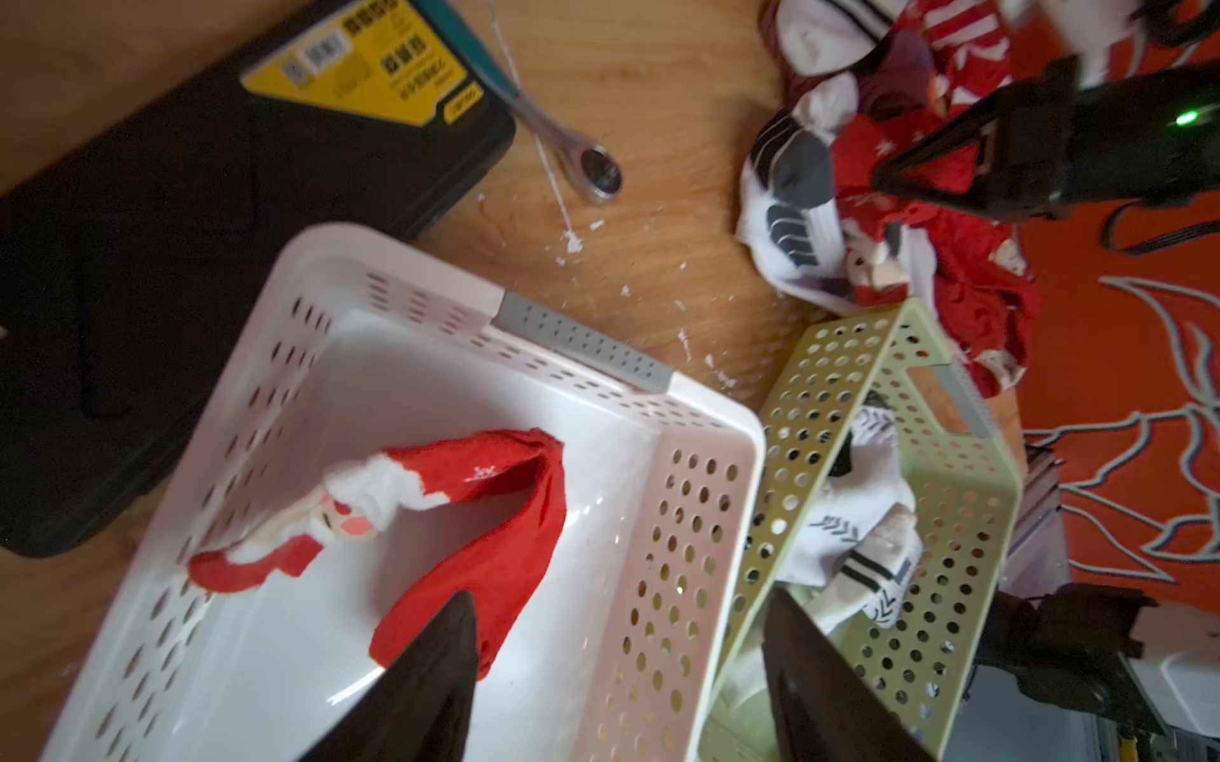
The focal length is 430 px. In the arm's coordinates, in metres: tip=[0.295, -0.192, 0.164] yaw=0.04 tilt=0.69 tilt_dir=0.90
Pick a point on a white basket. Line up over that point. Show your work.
White basket: at (387, 350)
Going straight down, the gripper lands at: (494, 488)
Offset right in the picture ≈ -0.046 m
Offset up in the picture ≈ 0.064 m
Picture right, in the arm's axes = (cos(yaw), sin(yaw)) = (cos(0.04), sin(0.04)) = (0.999, 0.040)
Picture up, in the arm's axes = (-sin(yaw), cos(yaw)) = (-0.040, 0.999)
Move = offset right × picture right + offset up × picture up = -0.046 × (0.999, 0.040) + 0.064 × (-0.040, 0.999) = (-0.049, 0.062) m
New position = tip + move = (0.295, -0.192) + (-0.049, 0.062) = (0.246, -0.130) m
Distance to move = √((-0.049)² + 0.062²) = 0.079 m
Lined up to begin with (within 0.02 m)? 0.079 ≥ 0.02, so no
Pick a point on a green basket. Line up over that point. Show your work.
Green basket: at (853, 355)
Going straight down, the gripper lands at: (494, 488)
Offset right in the picture ≈ 0.227 m
Offset up in the picture ≈ 0.063 m
Picture right, in the arm's axes = (cos(yaw), sin(yaw)) = (cos(0.04), sin(0.04)) = (0.999, 0.040)
Picture up, in the arm's axes = (-sin(yaw), cos(yaw)) = (-0.040, 0.999)
Move = offset right × picture right + offset up × picture up = 0.227 × (0.999, 0.040) + 0.063 × (-0.040, 0.999) = (0.224, 0.072) m
New position = tip + move = (0.295, -0.192) + (0.224, 0.072) = (0.519, -0.120) m
Distance to move = √(0.224² + 0.072²) = 0.235 m
Lined up to begin with (within 0.02 m)? 0.235 ≥ 0.02, so no
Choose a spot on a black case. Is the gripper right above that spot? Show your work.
Black case: at (146, 233)
Going straight down, the gripper lands at: (494, 488)
Offset right in the picture ≈ -0.125 m
Offset up in the picture ≈ 0.101 m
Picture right, in the arm's axes = (cos(yaw), sin(yaw)) = (cos(0.04), sin(0.04)) = (0.999, 0.040)
Picture up, in the arm's axes = (-sin(yaw), cos(yaw)) = (-0.040, 0.999)
Move = offset right × picture right + offset up × picture up = -0.125 × (0.999, 0.040) + 0.101 × (-0.040, 0.999) = (-0.129, 0.096) m
New position = tip + move = (0.295, -0.192) + (-0.129, 0.096) = (0.166, -0.096) m
Distance to move = √((-0.129)² + 0.096²) = 0.161 m
Lined up (within 0.02 m)? 0.161 ≥ 0.02, so no
